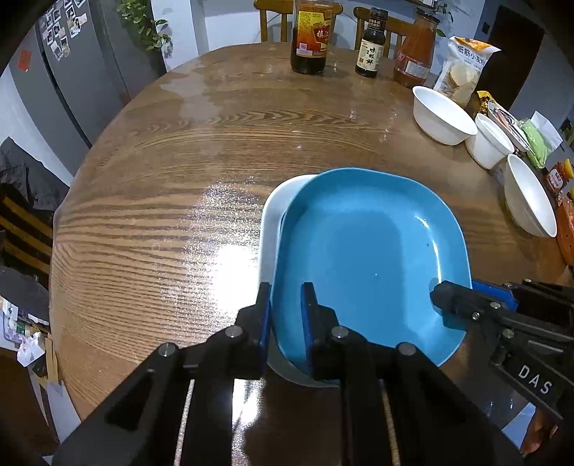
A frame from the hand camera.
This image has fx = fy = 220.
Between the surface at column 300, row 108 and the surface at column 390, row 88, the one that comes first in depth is the surface at column 300, row 108.
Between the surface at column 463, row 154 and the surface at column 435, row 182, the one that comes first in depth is the surface at column 435, row 182.
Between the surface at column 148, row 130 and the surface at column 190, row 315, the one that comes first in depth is the surface at column 190, row 315.
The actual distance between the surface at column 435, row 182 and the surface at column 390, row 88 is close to 9.5 inches.
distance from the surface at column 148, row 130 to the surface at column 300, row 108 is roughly 8.4 inches
